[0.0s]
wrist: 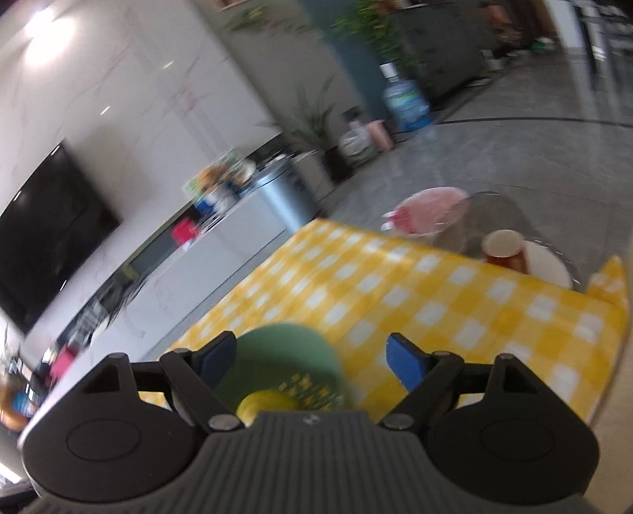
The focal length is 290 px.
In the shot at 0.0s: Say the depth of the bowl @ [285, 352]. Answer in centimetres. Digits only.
31.3
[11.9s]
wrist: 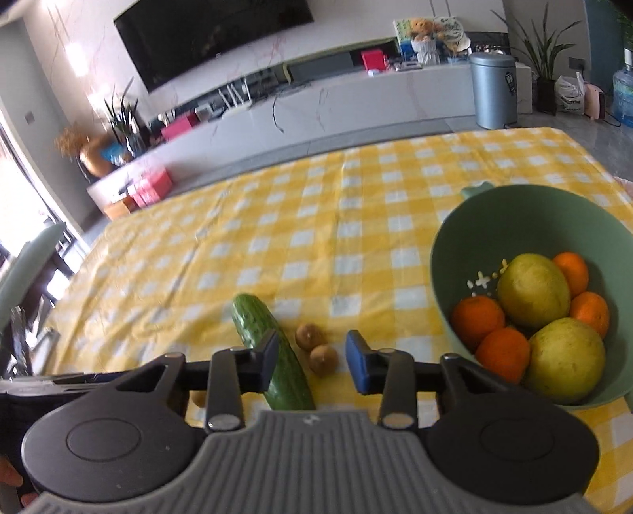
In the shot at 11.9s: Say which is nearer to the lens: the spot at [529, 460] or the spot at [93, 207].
spot at [529, 460]
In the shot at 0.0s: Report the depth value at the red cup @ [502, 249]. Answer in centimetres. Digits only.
46.3
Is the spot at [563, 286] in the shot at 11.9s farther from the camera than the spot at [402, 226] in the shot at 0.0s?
No.
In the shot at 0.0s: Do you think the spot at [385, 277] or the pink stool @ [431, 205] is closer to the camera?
spot at [385, 277]
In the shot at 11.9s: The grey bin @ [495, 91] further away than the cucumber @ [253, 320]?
Yes.
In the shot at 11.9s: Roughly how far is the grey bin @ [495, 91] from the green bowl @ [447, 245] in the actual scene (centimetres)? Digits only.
140.2
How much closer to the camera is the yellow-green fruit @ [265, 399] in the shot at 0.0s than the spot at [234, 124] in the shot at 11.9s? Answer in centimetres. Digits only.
133.4
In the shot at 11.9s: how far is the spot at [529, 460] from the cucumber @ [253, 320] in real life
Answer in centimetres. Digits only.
24.2
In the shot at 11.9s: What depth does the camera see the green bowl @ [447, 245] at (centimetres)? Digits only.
20.7
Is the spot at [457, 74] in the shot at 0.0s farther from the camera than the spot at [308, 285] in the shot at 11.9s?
Yes.
